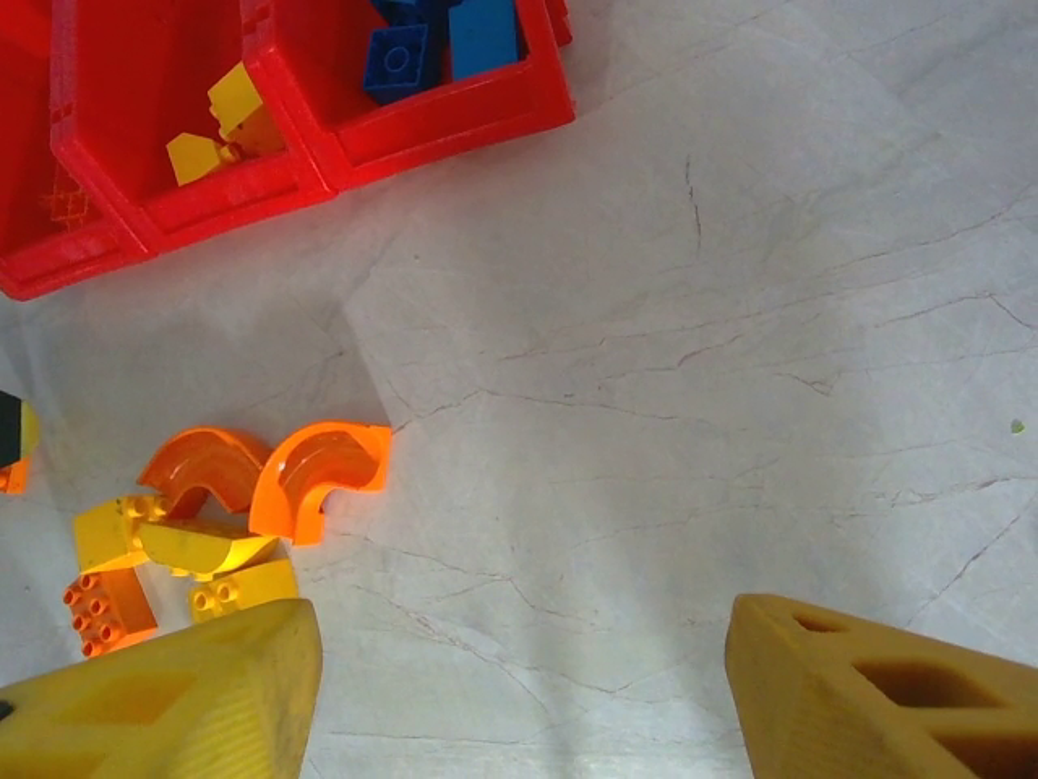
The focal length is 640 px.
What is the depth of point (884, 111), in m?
0.25
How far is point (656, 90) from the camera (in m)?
0.28
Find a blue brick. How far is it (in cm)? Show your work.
Pixel: (401, 72)
Edges: (367, 67), (439, 61)
Span in the image = sqrt((439 - 367)**2 + (67 - 61)**2) = 72 px
Actual span ~ 3.7 cm
Distance = focal length * actual span / span in the image = 640 * 3.7 / 72 = 32.9 cm
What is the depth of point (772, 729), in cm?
7.9
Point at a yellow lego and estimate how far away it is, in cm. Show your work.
Pixel: (265, 583)
Edges: (190, 603), (294, 576)
Span in the image = sqrt((294 - 190)**2 + (603 - 576)**2) = 107 px
Actual span ~ 5.3 cm
Distance = focal length * actual span / span in the image = 640 * 5.3 / 107 = 31.7 cm
